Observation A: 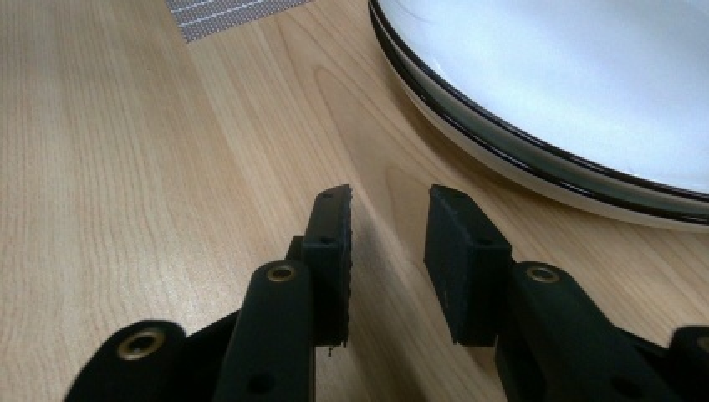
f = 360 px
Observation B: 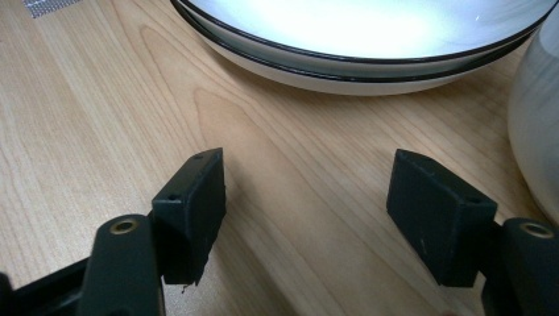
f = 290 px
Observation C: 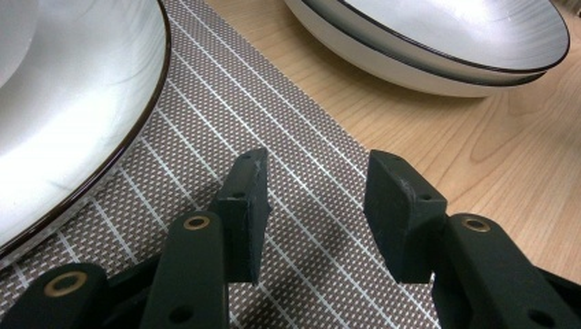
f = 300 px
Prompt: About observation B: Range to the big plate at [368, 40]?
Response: 132 mm

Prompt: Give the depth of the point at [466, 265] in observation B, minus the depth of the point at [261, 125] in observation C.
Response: -69 mm

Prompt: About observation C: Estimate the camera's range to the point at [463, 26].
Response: 204 mm

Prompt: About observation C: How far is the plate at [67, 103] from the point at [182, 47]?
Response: 61 mm

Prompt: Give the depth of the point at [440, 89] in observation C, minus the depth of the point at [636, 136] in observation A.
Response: 25 mm

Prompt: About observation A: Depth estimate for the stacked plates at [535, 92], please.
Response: 127 mm

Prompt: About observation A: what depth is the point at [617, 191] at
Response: 80 mm

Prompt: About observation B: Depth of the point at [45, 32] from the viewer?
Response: 155 mm

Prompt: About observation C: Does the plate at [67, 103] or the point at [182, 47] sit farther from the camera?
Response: the point at [182, 47]

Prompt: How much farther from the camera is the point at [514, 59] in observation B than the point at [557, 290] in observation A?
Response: 80 mm

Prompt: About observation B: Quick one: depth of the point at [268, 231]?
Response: 101 mm

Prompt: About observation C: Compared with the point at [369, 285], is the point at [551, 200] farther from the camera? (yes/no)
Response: yes

